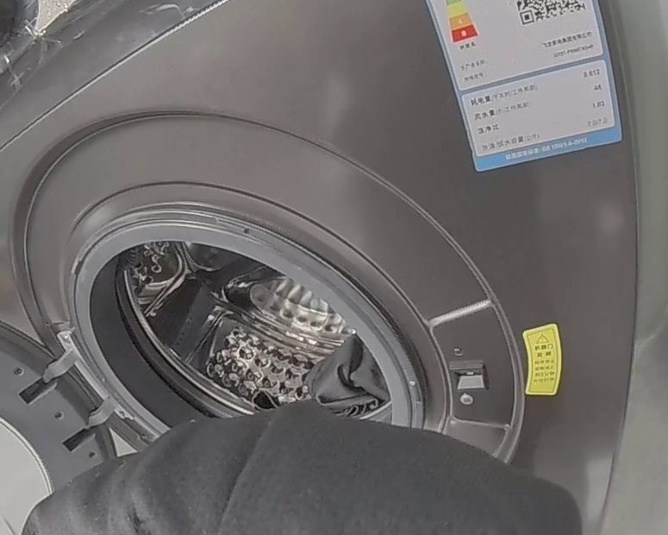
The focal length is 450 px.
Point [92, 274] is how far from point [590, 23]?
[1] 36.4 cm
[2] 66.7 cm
[1]
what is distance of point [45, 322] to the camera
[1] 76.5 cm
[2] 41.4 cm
[2]
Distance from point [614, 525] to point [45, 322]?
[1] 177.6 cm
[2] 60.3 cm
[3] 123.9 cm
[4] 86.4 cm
[2]
